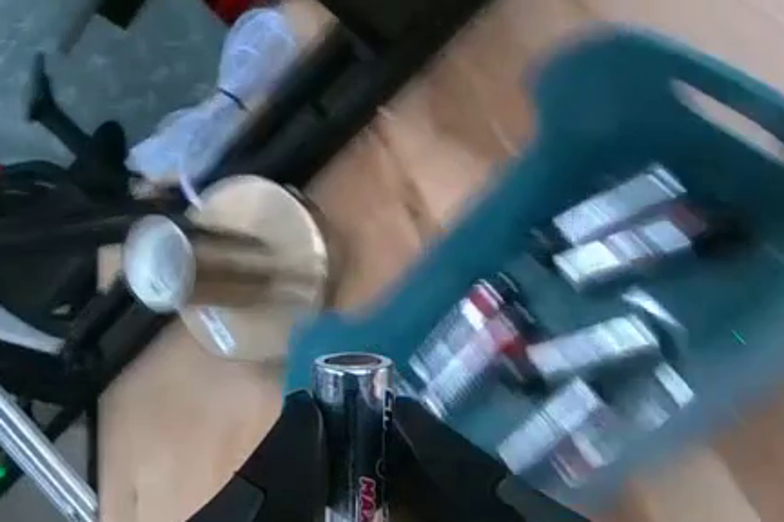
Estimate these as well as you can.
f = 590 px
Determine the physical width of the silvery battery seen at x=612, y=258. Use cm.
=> 1.4 centimeters.
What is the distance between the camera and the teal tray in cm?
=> 16.6 centimeters.
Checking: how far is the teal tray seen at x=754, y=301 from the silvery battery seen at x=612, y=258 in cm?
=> 3.9 centimeters.
